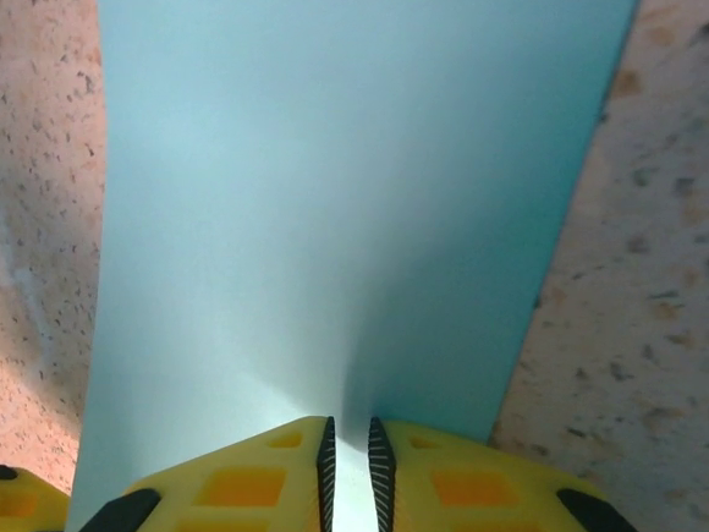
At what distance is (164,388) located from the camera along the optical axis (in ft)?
0.421

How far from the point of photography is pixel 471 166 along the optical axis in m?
0.067

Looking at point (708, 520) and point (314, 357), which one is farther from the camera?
point (314, 357)

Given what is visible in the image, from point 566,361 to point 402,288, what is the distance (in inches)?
1.05

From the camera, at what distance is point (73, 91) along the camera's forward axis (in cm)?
10.7

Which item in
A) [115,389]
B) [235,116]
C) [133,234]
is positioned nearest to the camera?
[235,116]

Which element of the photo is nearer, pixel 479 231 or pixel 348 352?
pixel 479 231

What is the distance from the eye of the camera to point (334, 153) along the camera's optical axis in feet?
0.254

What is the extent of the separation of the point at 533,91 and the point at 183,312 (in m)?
0.088

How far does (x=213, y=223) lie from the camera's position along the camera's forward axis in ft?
0.320

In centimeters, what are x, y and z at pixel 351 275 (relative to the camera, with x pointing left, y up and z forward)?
(0.1, -0.2, 8.4)

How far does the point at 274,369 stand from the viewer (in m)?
0.103

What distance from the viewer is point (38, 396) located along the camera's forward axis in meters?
0.179

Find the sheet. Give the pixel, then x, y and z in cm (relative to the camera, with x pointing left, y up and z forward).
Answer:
[347, 208], at (0.1, 1.0, 8.0)

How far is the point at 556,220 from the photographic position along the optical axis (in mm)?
63

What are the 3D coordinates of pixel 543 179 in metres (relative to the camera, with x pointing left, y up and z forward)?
(-0.025, 0.011, 0.062)

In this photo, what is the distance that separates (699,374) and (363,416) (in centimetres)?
5.6

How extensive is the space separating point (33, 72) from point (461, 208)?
10.9cm
